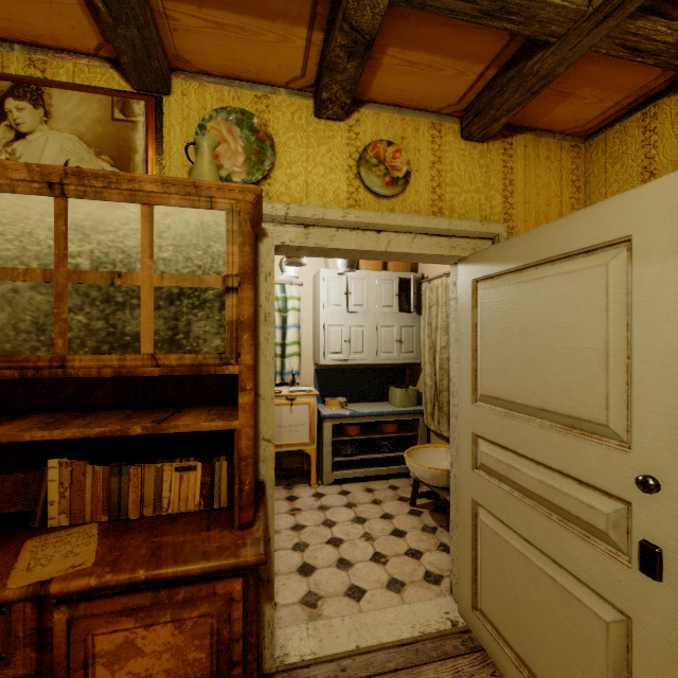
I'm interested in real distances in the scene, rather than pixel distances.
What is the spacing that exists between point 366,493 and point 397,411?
95cm

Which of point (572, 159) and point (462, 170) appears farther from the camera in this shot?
point (572, 159)

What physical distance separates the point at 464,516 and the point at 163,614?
1558 mm

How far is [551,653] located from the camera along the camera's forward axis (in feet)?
4.48

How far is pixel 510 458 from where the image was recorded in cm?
161

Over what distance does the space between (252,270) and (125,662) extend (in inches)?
51.0

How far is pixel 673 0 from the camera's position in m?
1.28

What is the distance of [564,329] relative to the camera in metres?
1.31

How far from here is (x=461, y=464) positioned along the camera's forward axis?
1977 millimetres

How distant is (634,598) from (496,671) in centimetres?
105

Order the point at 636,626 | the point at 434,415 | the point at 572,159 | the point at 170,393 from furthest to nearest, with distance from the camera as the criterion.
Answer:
the point at 434,415, the point at 572,159, the point at 170,393, the point at 636,626

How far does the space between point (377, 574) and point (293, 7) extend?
315 cm

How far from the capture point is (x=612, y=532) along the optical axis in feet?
3.72

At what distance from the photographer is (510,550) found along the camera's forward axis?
159 centimetres

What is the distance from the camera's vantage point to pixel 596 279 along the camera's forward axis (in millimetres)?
1182

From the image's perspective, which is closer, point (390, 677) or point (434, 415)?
point (390, 677)

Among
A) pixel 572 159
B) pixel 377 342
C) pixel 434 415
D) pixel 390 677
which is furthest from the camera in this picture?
pixel 377 342

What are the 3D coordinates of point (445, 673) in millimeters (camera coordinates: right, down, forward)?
(526, 1652, 1676)

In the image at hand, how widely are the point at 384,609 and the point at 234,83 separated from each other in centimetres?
301

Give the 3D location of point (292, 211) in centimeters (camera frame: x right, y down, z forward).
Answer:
(-23, -62, 166)

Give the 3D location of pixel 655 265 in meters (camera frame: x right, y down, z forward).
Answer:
(0.94, -0.22, 1.01)

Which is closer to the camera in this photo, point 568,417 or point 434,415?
point 568,417

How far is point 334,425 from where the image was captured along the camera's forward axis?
436 cm
